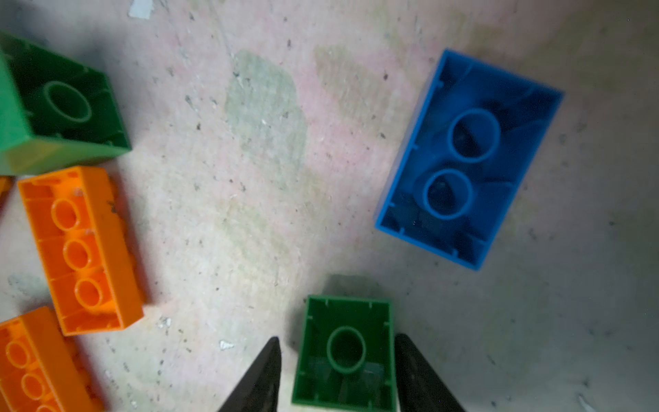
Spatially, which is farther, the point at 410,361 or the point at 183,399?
the point at 183,399

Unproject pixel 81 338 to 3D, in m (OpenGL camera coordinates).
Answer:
(-0.130, -0.059, -0.119)

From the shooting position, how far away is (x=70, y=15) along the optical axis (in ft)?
0.32

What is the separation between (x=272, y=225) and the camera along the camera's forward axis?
0.10m

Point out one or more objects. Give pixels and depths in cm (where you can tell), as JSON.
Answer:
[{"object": "green lego", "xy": [344, 356]}, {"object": "blue lego", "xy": [467, 160], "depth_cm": 6.4}]

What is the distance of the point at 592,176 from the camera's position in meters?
0.08

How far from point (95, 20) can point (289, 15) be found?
82 mm

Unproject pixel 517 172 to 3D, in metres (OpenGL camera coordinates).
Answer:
(0.049, 0.011, -0.062)

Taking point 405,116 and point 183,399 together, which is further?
point 183,399

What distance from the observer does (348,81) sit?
86 millimetres

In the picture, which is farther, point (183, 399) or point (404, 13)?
point (183, 399)

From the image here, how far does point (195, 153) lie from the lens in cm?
9.7

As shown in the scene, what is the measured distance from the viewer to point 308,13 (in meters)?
0.08

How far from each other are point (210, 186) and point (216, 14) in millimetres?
62

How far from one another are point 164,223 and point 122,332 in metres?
0.06

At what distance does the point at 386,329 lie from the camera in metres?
0.08

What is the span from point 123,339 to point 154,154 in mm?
88

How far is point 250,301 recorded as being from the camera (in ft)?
0.34
